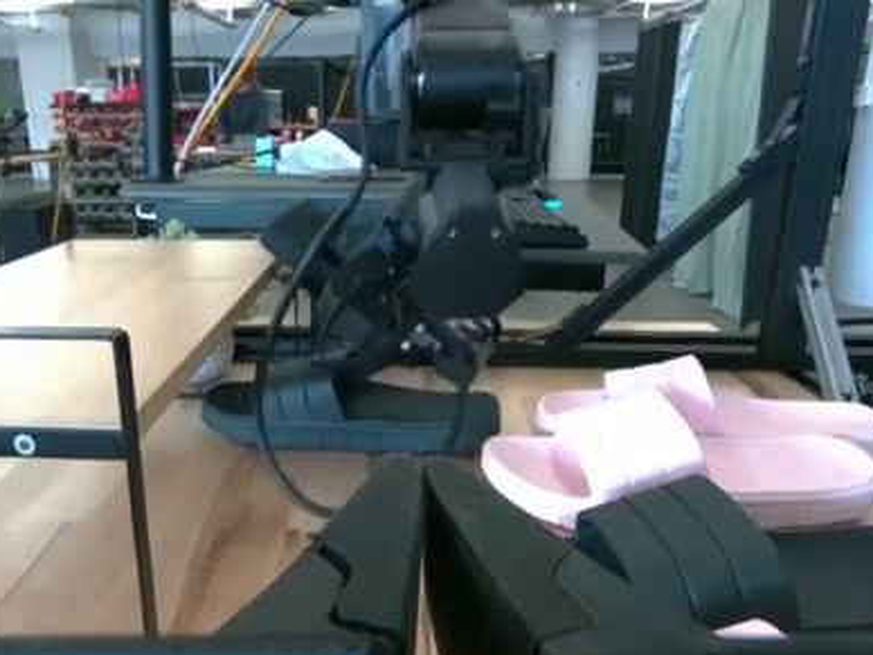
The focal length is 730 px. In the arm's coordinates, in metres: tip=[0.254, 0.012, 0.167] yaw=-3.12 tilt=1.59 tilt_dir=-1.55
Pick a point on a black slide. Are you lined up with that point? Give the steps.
Black slide: at (865, 577)
Going straight down, the gripper lands: below the picture
Gap right in the picture ≈ 0.251 m
Gap up in the picture ≈ 0.219 m
Picture right, in the arm's axes = (cos(yaw), sin(yaw)) = (cos(-3.12), sin(-3.12)) = (-1.000, -0.022)
Picture up, in the arm's axes = (-sin(yaw), cos(yaw)) = (0.022, -1.000)
Move = gap right × picture right + gap up × picture up = 0.251 × (-1.000, -0.022) + 0.219 × (0.022, -1.000) = (-0.246, -0.225) m
Target = tip + move = (0.254, 0.012) + (-0.246, -0.225) = (0.008, -0.213) m
Length of the move = √((-0.246)² + (-0.225)²) = 0.333 m
Lined up (within 0.02 m)? 0.333 ≥ 0.02, so no
